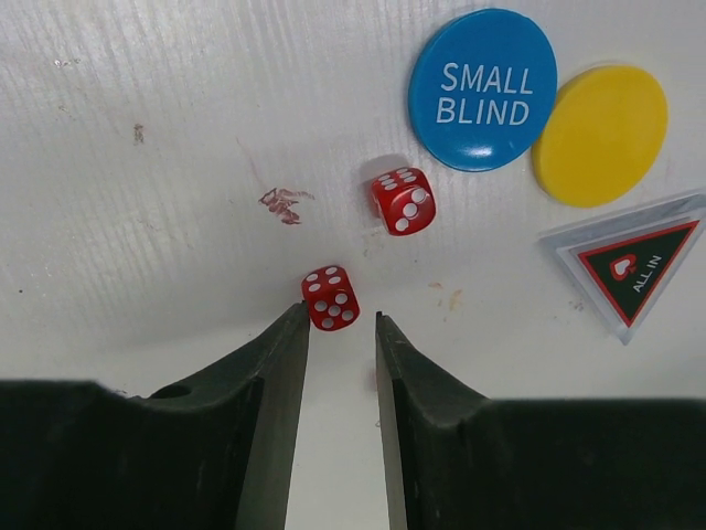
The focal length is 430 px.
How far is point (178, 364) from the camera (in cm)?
17.2
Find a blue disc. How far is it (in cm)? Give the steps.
Location: (483, 77)
Edge pixels: (426, 147), (542, 31)
Span in pixels = sqrt((542 - 426)^2 + (147 - 31)^2) = 164 px
Real span: about 5.0 cm
Depth = focal length * real span / span in pixels = 430 * 5.0 / 164 = 13.1 cm
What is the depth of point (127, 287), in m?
0.154
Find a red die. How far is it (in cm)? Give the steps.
Location: (327, 289)
Edge pixels: (319, 270), (340, 328)
Span in pixels = sqrt((340 - 319)^2 + (328 - 270)^2) = 62 px
Real span: about 2.3 cm
Depth = focal length * real span / span in pixels = 430 * 2.3 / 62 = 16.0 cm
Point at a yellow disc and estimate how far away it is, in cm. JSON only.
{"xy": [599, 144], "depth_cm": 15.5}
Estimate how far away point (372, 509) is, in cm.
23.6
